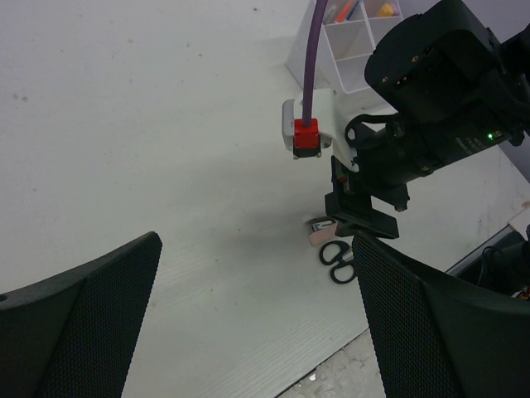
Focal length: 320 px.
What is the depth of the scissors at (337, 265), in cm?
42.2
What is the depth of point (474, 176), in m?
0.61
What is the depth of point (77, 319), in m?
0.09
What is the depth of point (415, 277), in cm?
9.2
